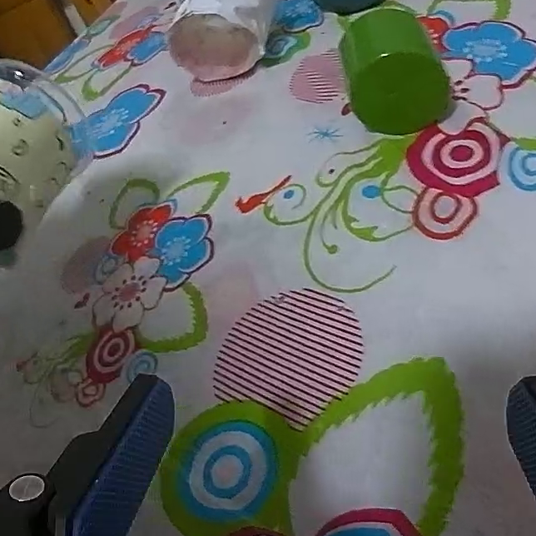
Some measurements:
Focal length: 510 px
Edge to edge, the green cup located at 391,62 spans 0.04 m.
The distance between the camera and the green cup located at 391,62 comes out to 0.22 m.
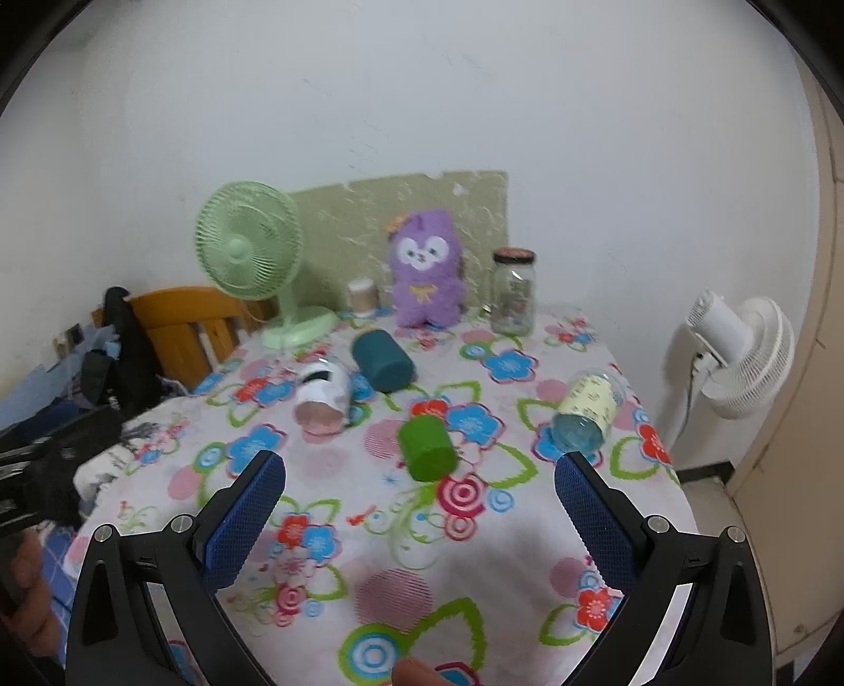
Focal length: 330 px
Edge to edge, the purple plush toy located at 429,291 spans 0.12 m.
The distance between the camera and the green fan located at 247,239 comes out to 0.44 m.
